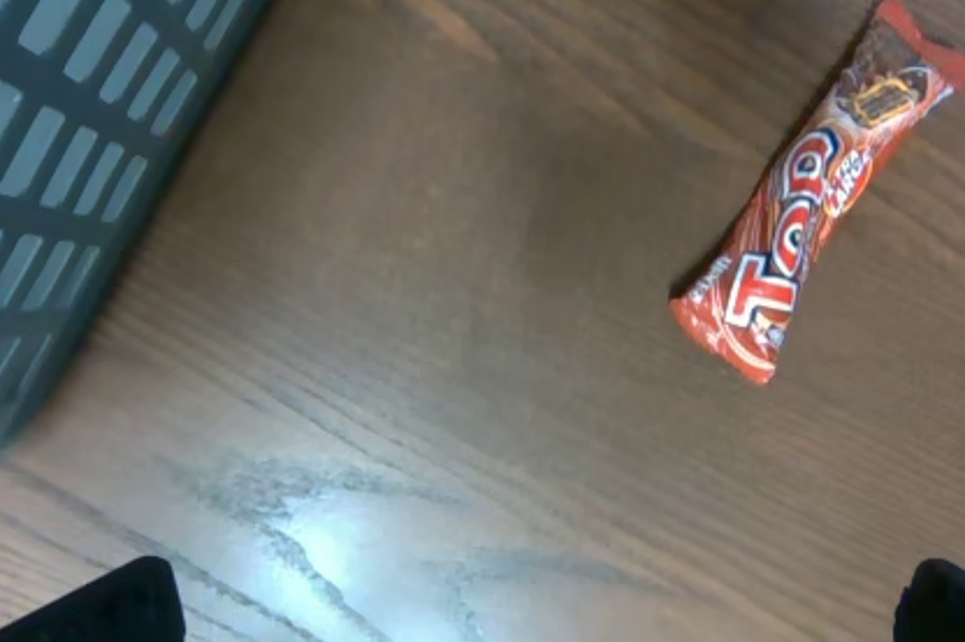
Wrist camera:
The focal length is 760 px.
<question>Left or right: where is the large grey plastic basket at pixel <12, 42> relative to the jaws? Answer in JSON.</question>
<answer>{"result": "left"}</answer>
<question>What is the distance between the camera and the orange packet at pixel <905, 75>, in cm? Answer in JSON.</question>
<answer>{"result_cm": 33.1}</answer>
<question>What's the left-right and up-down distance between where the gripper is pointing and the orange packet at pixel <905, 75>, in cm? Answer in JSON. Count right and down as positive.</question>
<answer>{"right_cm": 16.4, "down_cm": -3.0}</answer>
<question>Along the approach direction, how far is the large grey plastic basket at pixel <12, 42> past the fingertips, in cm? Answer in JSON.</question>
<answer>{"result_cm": 11.8}</answer>
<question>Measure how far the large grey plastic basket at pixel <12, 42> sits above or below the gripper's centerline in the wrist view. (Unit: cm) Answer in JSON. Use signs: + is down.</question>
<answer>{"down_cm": -5.7}</answer>
